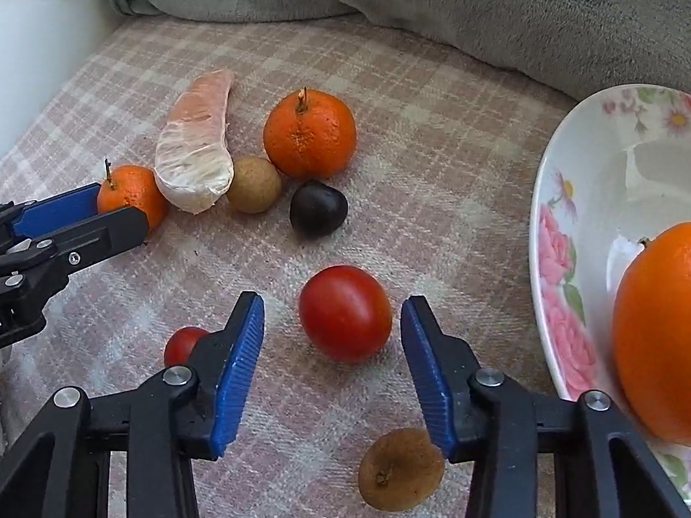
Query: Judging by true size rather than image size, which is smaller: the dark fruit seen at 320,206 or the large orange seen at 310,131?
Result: dark fruit
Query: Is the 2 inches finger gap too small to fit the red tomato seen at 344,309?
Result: Nope.
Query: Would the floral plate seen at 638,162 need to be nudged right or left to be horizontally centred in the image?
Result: left
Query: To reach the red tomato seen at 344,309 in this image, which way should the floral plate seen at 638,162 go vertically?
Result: down
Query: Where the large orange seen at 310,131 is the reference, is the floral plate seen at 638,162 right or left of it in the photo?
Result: right
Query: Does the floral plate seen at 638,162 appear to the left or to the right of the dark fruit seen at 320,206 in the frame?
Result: right
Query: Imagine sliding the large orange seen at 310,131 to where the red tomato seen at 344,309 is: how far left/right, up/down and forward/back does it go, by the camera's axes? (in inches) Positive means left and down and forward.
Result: -0.5, 2.5, -1.4
